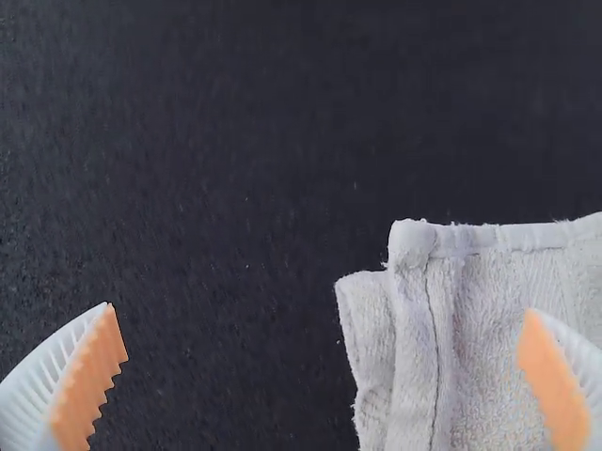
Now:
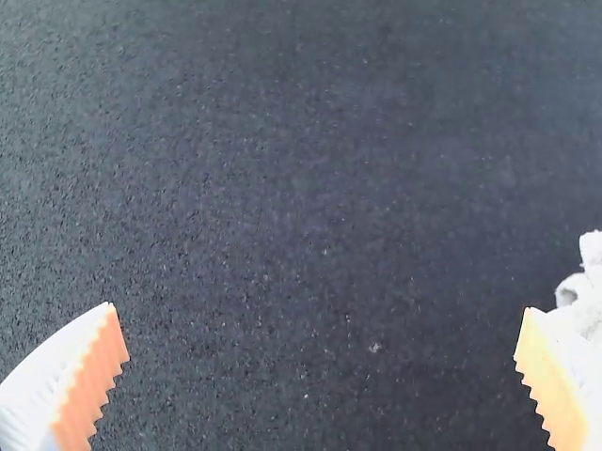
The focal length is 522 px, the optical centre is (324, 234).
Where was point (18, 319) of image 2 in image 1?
[24, 275]
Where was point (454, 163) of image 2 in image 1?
[486, 94]
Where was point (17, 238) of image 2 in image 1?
[21, 188]
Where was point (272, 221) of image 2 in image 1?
[296, 153]
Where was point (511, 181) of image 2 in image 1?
[544, 114]
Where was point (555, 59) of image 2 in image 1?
out of view
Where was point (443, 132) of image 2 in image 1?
[472, 62]
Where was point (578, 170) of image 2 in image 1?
out of view
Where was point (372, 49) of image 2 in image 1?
out of view
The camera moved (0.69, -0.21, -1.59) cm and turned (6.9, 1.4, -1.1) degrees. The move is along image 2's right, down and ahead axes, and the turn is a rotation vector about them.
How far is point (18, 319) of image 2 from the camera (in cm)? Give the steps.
Same point in image 1: (24, 275)
Lens distortion: too large to triangulate
Depth ≈ 20.2 cm
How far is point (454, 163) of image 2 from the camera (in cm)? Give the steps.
Same point in image 1: (486, 94)
Lens distortion: too large to triangulate
Depth ≈ 25.8 cm
